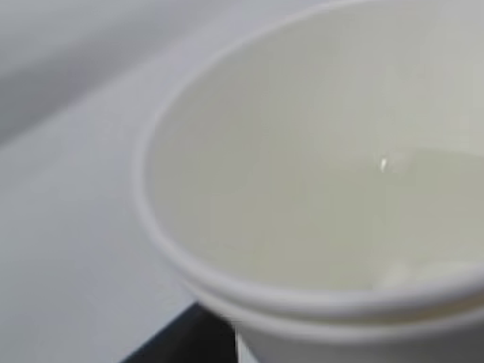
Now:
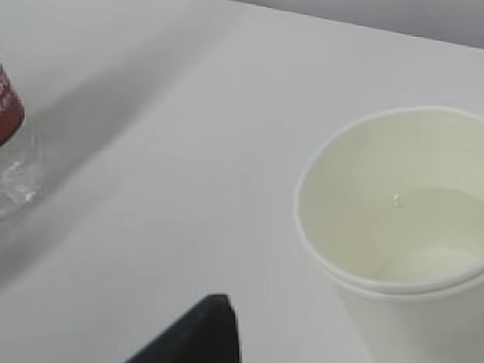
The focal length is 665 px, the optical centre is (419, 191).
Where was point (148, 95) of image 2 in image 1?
[115, 66]
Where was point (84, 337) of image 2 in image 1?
out of view
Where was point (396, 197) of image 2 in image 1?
[387, 168]
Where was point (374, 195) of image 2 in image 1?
[346, 157]
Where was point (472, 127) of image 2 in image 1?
out of view
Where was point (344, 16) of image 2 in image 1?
out of view
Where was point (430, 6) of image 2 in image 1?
out of view
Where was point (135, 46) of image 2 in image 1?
[118, 16]
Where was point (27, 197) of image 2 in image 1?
out of view
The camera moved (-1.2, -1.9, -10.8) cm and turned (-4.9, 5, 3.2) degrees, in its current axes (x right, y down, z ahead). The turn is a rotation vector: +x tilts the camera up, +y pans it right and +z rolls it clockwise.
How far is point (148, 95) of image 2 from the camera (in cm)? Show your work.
Same point in image 1: (115, 66)
Lens distortion: small
Without the rotation = (115, 66) rotated by (4.9, -5, -3.2) degrees = (26, 19)
Disparity in x = 26 - 148 = -122 px
Pixels from centre = 26 - 419 = -393 px
Depth = (focal length * move right - pixels from centre * move ahead) / disparity = (665 * (-1.2) - (-393) * (-10.8)) / (-122) = (-798 - 4244.4) / (-122) = -5042.4 / (-122) = 41.3 cm
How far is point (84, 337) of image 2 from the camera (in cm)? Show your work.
Same point in image 1: out of view, so can't triangulate
Depth by eye ~ 29.0 cm
